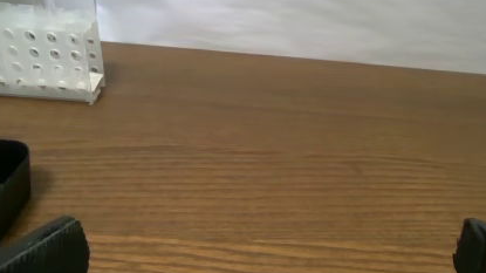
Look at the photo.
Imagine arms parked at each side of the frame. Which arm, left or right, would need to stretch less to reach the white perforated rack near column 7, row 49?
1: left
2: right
1

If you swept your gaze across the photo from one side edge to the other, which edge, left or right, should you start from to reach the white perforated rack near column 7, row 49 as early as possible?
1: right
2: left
2

